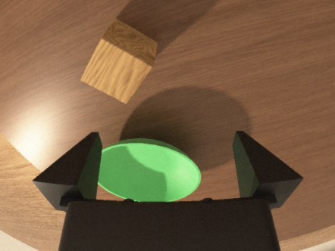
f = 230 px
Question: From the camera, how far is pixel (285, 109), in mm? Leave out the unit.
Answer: 249

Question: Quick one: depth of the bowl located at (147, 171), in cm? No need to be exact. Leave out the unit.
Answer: 34

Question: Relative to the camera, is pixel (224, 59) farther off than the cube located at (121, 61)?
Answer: yes

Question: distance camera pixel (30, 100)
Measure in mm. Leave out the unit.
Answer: 254

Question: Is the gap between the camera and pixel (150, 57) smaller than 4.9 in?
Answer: no

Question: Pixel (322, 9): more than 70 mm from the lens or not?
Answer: yes

